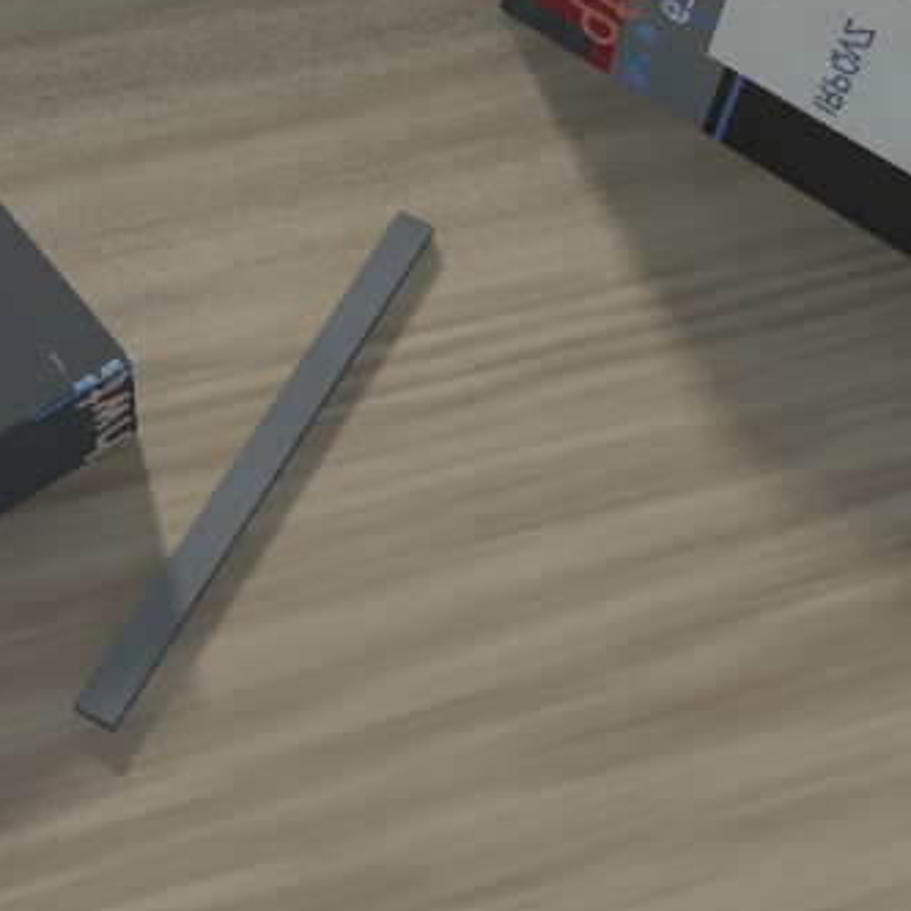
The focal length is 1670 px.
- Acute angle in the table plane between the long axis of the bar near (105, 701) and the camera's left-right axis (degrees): 64°
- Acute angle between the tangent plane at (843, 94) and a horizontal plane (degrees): 90°
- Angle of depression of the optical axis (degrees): 60°
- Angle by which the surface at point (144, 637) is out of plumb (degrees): 90°
